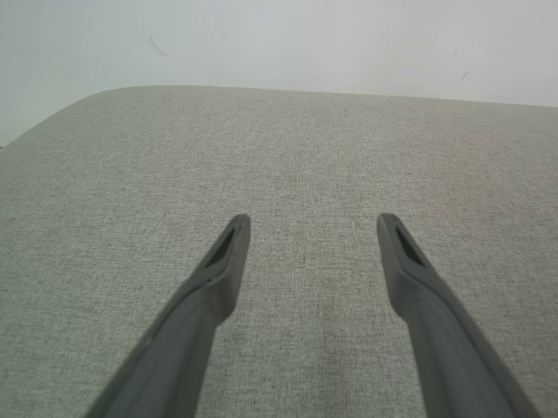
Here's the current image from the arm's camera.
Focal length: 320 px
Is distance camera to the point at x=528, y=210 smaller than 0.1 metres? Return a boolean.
False

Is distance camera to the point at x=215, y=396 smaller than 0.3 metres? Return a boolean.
True

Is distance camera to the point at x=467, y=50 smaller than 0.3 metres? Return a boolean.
False

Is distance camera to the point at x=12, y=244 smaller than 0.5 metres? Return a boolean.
True

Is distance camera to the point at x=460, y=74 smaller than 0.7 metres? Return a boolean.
True

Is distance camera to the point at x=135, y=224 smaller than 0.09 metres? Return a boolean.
False

